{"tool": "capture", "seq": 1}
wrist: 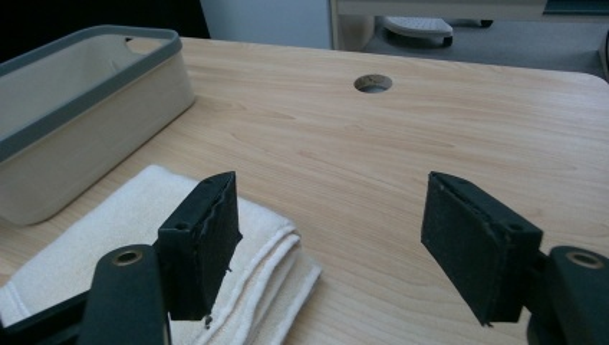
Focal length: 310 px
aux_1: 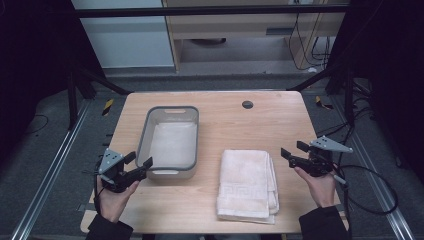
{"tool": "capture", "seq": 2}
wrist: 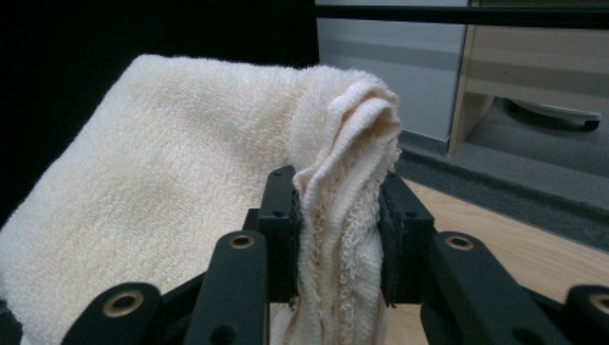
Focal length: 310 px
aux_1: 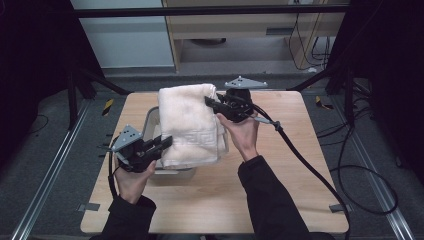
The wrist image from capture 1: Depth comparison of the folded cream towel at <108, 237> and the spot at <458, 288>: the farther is the folded cream towel at <108, 237>.
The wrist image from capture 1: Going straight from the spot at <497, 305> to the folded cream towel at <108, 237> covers 21.3 centimetres.
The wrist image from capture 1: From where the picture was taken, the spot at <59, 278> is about 18.3 centimetres away.
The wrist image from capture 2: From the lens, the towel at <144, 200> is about 11.6 centimetres away.
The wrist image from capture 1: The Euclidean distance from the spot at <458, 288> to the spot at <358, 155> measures 22.5 centimetres.
